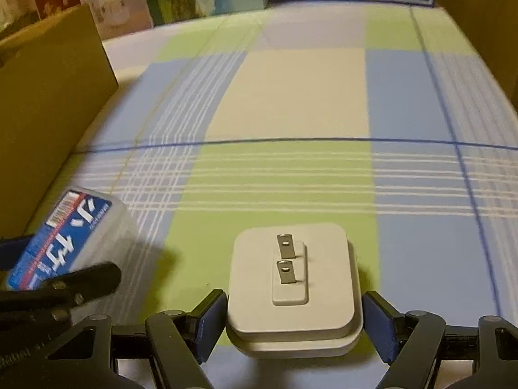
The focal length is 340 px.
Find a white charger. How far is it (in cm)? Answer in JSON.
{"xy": [294, 277], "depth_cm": 12.7}
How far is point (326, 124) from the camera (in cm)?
29.5
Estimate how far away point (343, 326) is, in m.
0.117
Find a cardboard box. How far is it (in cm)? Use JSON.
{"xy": [20, 129], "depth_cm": 23.4}
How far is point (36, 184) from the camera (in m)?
0.266
